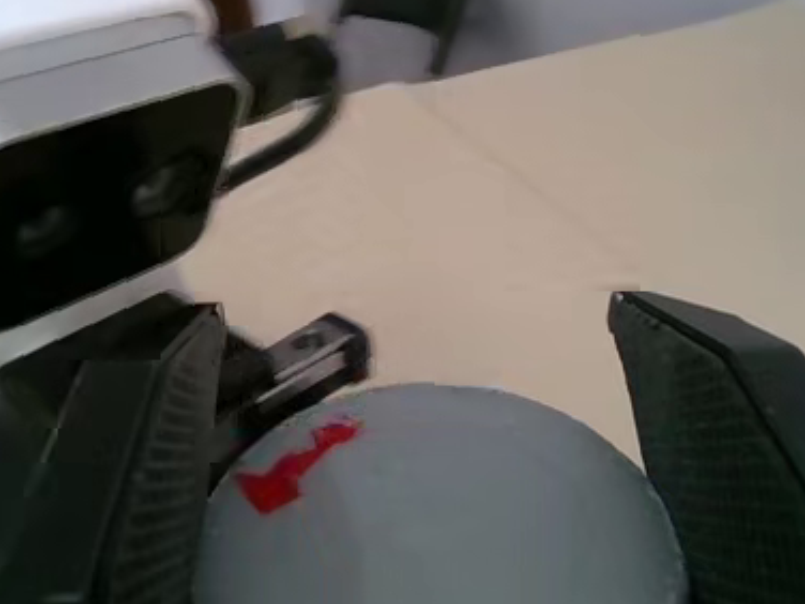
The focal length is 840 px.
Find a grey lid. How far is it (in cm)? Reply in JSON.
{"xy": [433, 568], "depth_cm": 7.9}
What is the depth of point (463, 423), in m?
0.10
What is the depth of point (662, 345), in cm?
9.2
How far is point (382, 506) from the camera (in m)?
0.09
